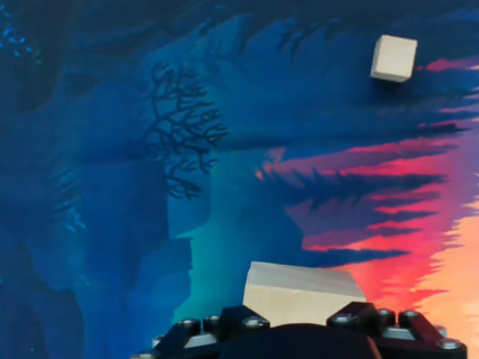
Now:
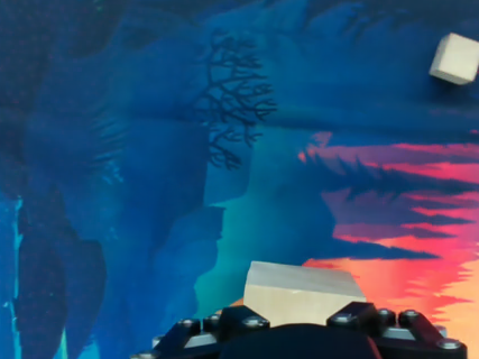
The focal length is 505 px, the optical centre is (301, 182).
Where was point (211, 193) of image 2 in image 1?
[175, 225]
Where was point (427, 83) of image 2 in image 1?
[370, 85]
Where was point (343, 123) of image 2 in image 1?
[294, 137]
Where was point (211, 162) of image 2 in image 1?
[171, 194]
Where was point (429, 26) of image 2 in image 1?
[362, 30]
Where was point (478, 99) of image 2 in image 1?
[421, 93]
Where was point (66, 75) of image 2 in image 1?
[15, 131]
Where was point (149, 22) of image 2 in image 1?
[89, 68]
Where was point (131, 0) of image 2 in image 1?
[68, 49]
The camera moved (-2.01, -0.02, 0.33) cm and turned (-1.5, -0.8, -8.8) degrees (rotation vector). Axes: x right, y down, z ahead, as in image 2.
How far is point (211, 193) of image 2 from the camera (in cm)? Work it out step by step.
In image 1: (175, 225)
Lens distortion: small
With the camera's turn undone = (175, 225) rotated by (1.5, 0.8, 8.8) degrees = (179, 193)
Parallax in x = 179 − 211 = -32 px
Pixels from centre = 179 − 301 = -122 px
Depth = (focal length × move right − pixels from centre × move ahead) / parallax = (505 × (-2.01) − (-122) × 0.33) / (-32) = (-1015.05 − (-40.26)) / (-32) = -974.79 / (-32) = 30.5 cm
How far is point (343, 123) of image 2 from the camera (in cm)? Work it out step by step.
In image 1: (294, 137)
Lens distortion: small
With the camera's turn undone = (294, 137) rotated by (1.5, 0.8, 8.8) degrees = (309, 124)
Parallax in x = 309 − 343 = -34 px
Pixels from centre = 309 − 301 = 8 px
Depth = (focal length × move right − pixels from centre × move ahead) / parallax = (505 × (-2.01) − 8 × 0.33) / (-34) = (-1015.05 − 2.64) / (-34) = -1017.69 / (-34) = 29.9 cm
